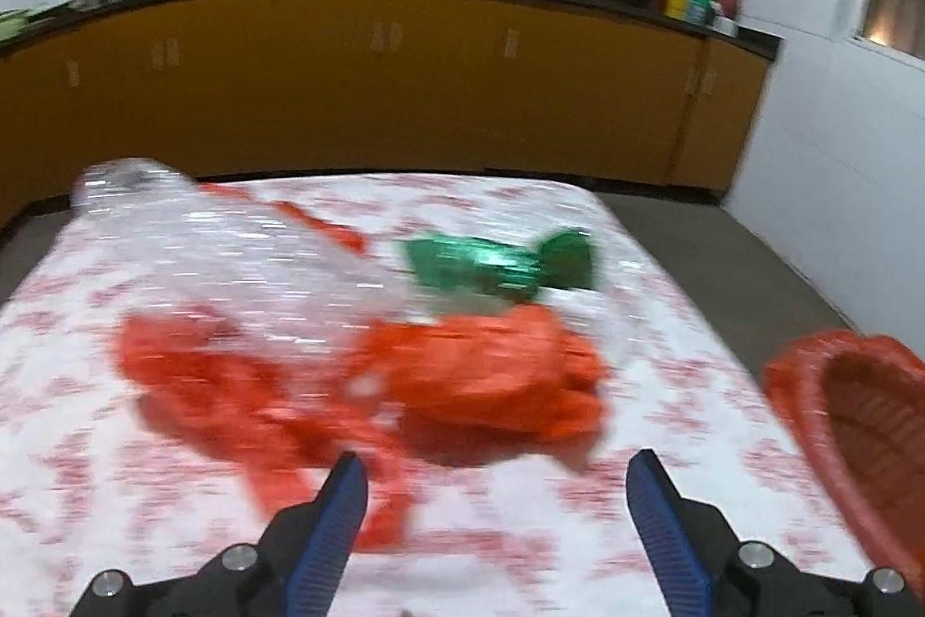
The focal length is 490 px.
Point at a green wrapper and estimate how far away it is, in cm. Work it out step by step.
Pixel: (446, 264)
Edge pixels: (413, 270), (593, 264)
Apparent size = √((593 − 413)² + (270 − 264)²) = 180 px
Real size ≈ 10.4 cm
Distance from the camera = focal length × real size ÷ apparent size = 490 × 10.4 ÷ 180 = 28.3 cm
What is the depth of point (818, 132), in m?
1.45
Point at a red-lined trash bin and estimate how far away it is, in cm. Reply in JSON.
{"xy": [900, 447], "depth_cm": 36.3}
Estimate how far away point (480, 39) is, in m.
1.37
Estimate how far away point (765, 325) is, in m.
1.32
